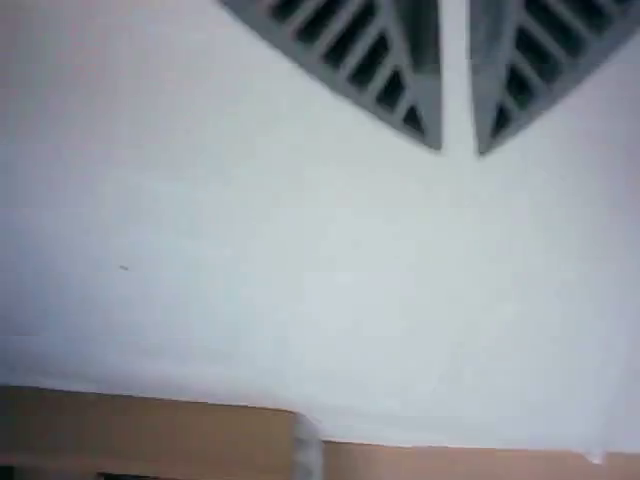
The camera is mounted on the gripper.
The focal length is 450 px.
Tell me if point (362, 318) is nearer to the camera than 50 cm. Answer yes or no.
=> yes
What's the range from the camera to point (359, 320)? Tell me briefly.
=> 23.0 cm from the camera.
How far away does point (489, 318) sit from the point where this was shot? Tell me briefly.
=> About 22.8 cm.
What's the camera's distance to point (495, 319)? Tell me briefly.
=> Approximately 22.9 cm.
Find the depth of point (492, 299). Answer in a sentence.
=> The camera is 22.4 cm from point (492, 299).
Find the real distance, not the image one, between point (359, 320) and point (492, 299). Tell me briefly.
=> Roughly 6.6 cm.
